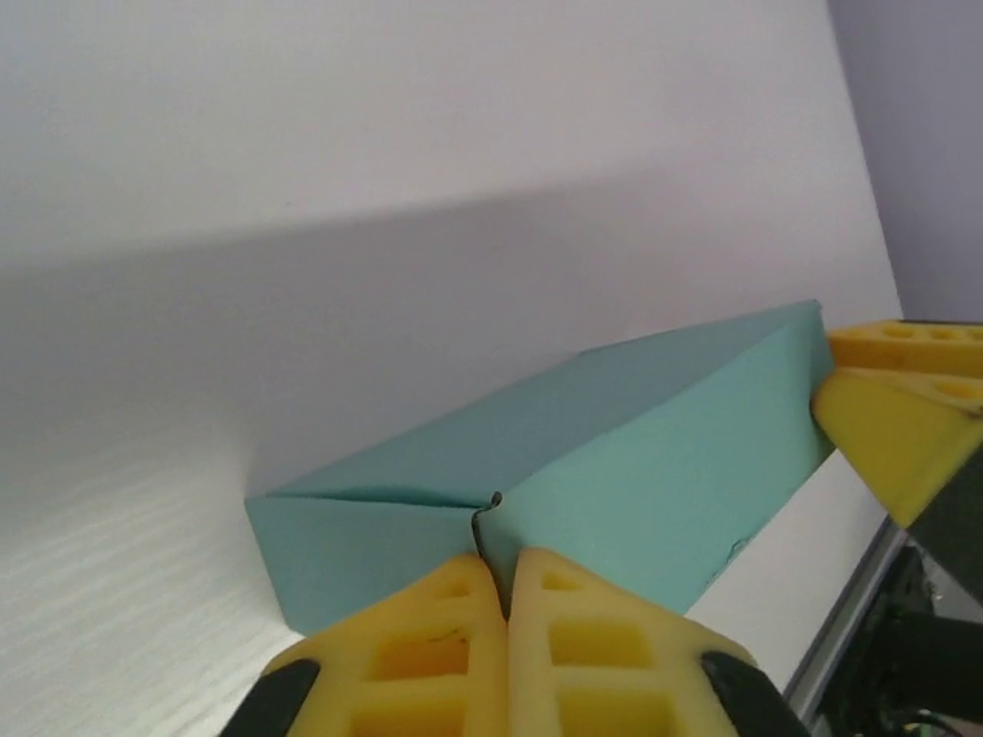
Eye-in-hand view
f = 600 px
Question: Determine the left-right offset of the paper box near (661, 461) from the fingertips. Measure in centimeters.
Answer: right by 3.3 cm

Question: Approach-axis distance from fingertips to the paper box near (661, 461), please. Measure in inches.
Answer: 1.3 in

